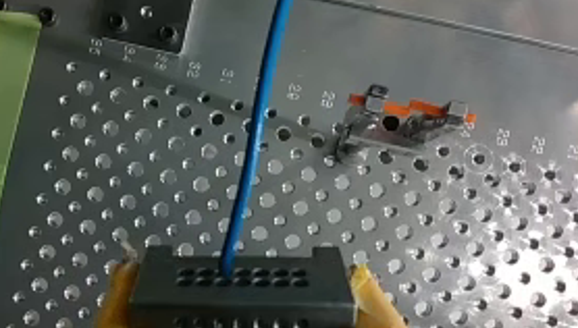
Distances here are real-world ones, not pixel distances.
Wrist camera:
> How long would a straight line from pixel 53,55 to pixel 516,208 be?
About 28.2 cm apart.
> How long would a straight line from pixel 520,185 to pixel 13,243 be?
About 29.5 cm apart.
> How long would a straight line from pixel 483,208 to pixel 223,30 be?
About 18.1 cm apart.
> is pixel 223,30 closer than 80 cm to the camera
yes
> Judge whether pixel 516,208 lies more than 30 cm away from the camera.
yes
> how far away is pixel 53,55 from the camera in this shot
The depth is 36.4 cm.
